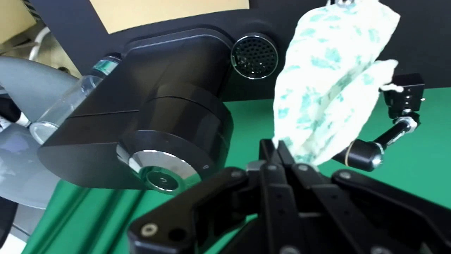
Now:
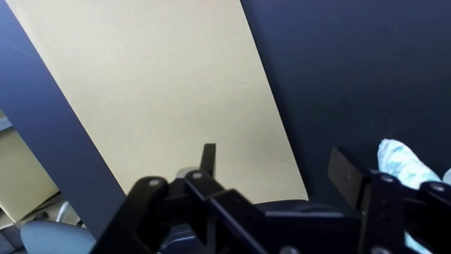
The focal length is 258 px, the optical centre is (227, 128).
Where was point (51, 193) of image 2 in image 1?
[15, 32]
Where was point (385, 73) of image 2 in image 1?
out of view
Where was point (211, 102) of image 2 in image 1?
out of view
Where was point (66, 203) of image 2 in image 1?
[34, 51]
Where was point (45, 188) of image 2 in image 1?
[8, 26]
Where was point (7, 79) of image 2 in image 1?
out of view
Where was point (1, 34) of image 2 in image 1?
out of view
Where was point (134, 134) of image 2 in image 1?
out of view
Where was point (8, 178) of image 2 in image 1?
out of view
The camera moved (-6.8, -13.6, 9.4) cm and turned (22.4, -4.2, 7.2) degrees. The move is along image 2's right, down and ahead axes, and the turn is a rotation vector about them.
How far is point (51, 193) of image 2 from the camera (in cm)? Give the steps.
Same point in image 1: (15, 32)
Lens distortion: small
Corrected for the turn = (15, 32) rotated by (-22.4, 4.2, -7.2) degrees = (50, 162)
Disparity in y = 162 - 193 = -31 px
Pixels from centre = 162 - 128 = 34 px
Depth = (focal length · move down - pixels from centre · move ahead) / disparity = (258 · (-13.6) - 34 · 9.4) / (-31) = (-3508.8 - 319.6) / (-31) = -3828.4 / (-31) = 123.5 cm
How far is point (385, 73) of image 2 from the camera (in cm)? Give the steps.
Same point in image 1: out of view, so can't triangulate
Depth by eye ≈ 31.9 cm
